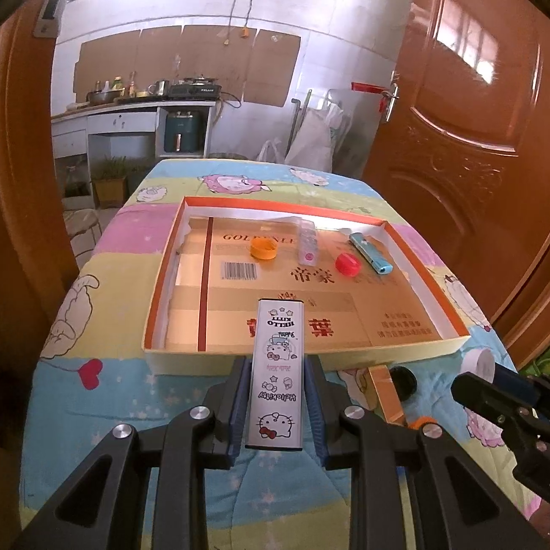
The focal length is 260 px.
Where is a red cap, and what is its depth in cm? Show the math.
Pixel: (348, 263)
Edge pixels: (337, 257), (359, 273)
Apparent size = sqrt((359 - 337)^2 + (273 - 257)^2) = 27 px
Real size: about 3.1 cm
Depth = focal length * real size / apparent size = 260 * 3.1 / 27 = 29.9 cm
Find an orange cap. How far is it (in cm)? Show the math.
Pixel: (263, 248)
Edge pixels: (249, 247), (277, 249)
Apparent size = sqrt((277 - 249)^2 + (249 - 247)^2) = 28 px
Real size: about 3.0 cm
Depth = focal length * real size / apparent size = 260 * 3.0 / 28 = 27.9 cm
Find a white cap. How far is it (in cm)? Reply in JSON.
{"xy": [478, 361], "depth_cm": 11.5}
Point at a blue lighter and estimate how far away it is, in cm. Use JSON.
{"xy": [369, 253], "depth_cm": 32.0}
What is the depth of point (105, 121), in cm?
104.1
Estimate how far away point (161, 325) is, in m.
0.191
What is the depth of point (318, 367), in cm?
10.8
